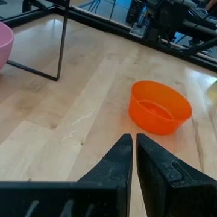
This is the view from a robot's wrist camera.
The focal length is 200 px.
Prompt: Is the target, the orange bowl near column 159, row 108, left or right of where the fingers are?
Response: Right.

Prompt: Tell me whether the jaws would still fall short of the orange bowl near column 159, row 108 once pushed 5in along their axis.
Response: Yes.

